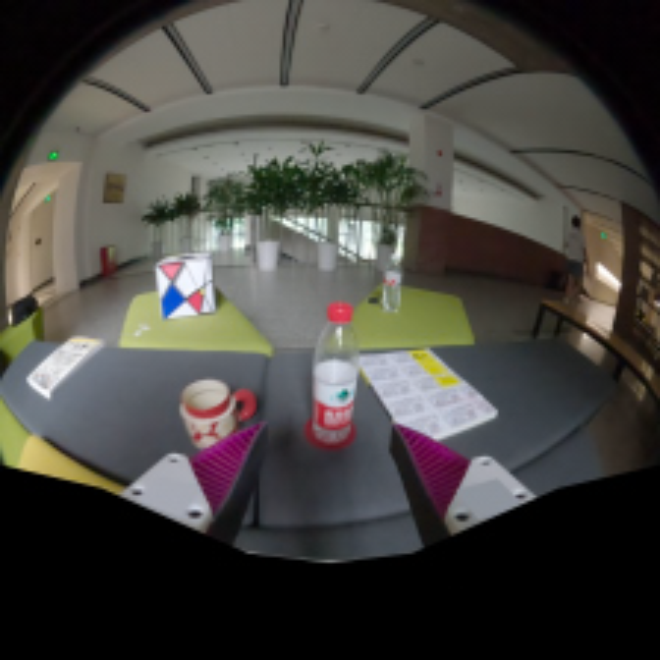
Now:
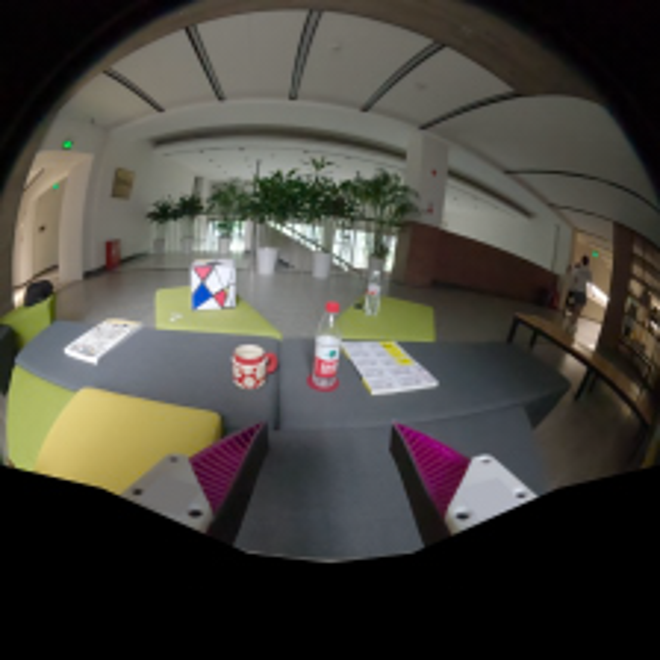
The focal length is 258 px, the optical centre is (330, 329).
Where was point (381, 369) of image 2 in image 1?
[418, 399]
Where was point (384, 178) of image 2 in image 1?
[388, 160]
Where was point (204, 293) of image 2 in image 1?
[176, 297]
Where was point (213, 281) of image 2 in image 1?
[185, 282]
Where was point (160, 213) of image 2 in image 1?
[156, 215]
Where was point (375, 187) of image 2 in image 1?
[379, 170]
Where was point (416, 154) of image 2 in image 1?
[420, 136]
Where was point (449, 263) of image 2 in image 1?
[461, 248]
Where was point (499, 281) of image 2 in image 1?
[513, 265]
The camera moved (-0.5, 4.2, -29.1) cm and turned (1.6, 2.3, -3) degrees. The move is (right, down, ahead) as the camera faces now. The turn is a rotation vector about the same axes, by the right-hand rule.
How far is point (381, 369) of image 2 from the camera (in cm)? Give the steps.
In image 1: (418, 399)
Lens distortion: too large to triangulate
Estimated depth ≈ 79.8 cm
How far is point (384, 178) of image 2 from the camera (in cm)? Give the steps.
In image 1: (388, 160)
Lens distortion: too large to triangulate
Estimated depth ≈ 358.7 cm
